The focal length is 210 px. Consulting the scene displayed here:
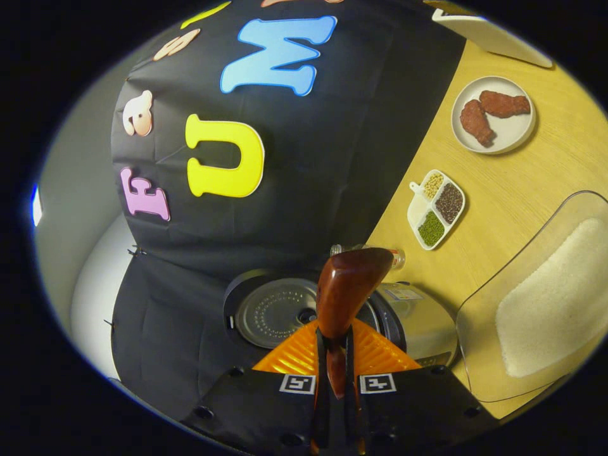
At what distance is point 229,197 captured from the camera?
0.719m

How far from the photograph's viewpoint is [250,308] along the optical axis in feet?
1.138

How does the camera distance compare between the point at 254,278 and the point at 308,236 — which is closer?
the point at 254,278

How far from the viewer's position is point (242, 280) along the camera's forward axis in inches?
12.67

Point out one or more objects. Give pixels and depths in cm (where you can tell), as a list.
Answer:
- rice container (553, 297)
- open rice cooker (401, 316): 22.4 cm
- wooden spoon (348, 287): 8.4 cm

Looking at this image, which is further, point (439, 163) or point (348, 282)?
point (439, 163)

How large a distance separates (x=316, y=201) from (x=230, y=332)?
54.6cm

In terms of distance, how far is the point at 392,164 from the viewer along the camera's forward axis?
0.580 m

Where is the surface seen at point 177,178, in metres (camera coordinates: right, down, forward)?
(-0.517, -0.219, 0.675)

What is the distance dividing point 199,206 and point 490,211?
0.902 meters

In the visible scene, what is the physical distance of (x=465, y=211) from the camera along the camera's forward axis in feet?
0.961

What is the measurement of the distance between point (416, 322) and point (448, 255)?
19.7 cm

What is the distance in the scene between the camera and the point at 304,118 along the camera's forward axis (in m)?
0.520

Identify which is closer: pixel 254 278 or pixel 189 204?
pixel 254 278

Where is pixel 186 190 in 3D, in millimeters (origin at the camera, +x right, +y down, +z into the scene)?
(-477, -166, 705)

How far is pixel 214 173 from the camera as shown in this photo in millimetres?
653

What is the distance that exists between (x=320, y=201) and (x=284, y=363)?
0.661 meters

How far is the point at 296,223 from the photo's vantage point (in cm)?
78.1
